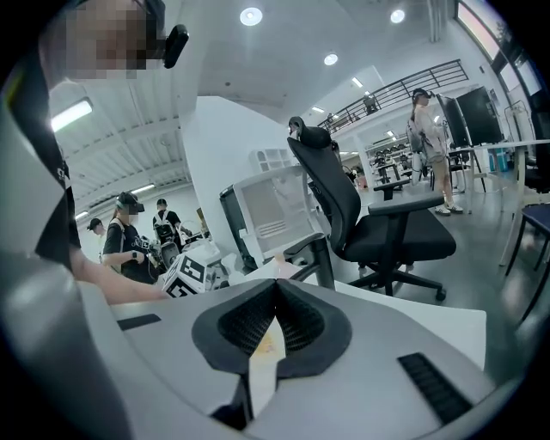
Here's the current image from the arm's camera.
For my depth test, please say which of the spot at (359, 136) and the spot at (188, 278) is the farther object.
Answer: spot at (359, 136)
What's the depth of the spot at (169, 158) in this frame? [cm] Number only.
Answer: 270.7
How much depth separates the spot at (261, 180) from the spot at (303, 205)? [cm] Number only.
Answer: 17.0
